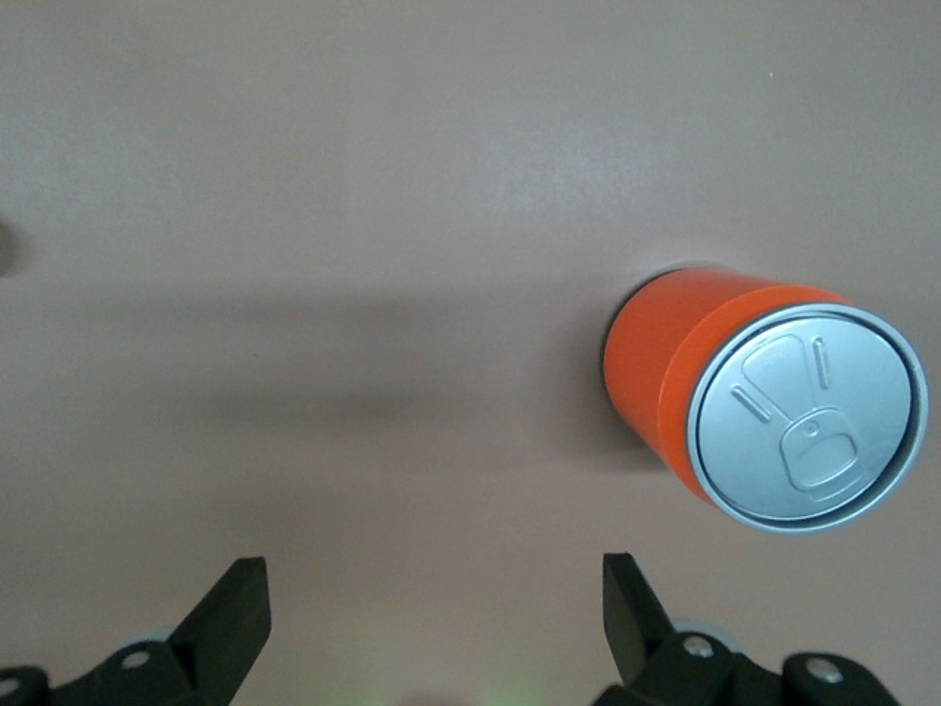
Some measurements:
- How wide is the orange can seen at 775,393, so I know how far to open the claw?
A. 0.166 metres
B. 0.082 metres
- A
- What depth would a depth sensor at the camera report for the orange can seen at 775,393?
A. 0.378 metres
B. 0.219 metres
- A
